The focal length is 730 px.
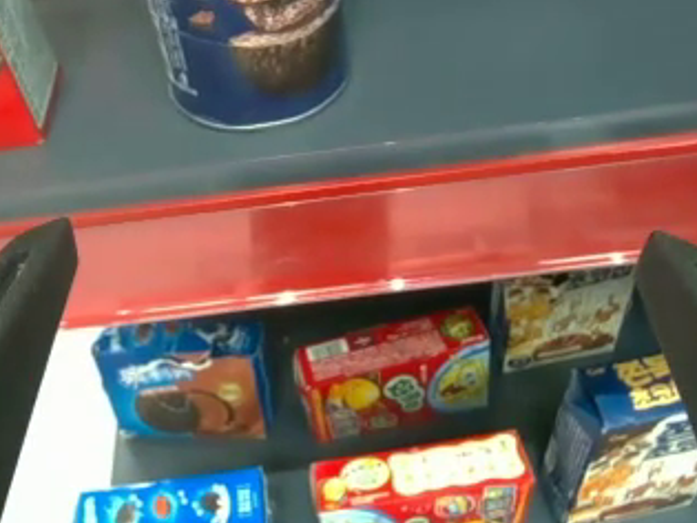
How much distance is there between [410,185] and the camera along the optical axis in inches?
8.35

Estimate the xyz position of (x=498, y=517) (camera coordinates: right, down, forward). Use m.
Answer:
(0.094, 0.162, 0.457)

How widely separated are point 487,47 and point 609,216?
2.71 inches

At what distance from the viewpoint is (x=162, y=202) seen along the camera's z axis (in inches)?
8.36

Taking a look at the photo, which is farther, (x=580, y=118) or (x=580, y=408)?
(x=580, y=408)

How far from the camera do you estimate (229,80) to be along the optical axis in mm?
211

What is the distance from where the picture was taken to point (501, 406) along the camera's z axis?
53.9cm

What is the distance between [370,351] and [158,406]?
6.41 inches

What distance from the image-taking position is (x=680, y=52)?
0.776ft

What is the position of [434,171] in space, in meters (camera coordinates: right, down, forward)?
(0.025, -0.026, 0.214)

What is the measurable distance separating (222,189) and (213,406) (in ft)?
1.109

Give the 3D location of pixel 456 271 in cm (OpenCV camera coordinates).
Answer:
(3.3, 0.3, 22.6)

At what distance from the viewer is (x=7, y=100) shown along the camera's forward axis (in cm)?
21.5

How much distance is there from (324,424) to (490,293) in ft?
0.503

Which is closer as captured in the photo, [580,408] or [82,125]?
[82,125]

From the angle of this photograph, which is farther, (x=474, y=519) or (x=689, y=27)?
(x=474, y=519)

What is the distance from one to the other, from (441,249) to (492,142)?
1.35 inches

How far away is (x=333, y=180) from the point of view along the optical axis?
0.212 m

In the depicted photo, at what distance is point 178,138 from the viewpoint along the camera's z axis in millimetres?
224

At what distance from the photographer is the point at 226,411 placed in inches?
20.73
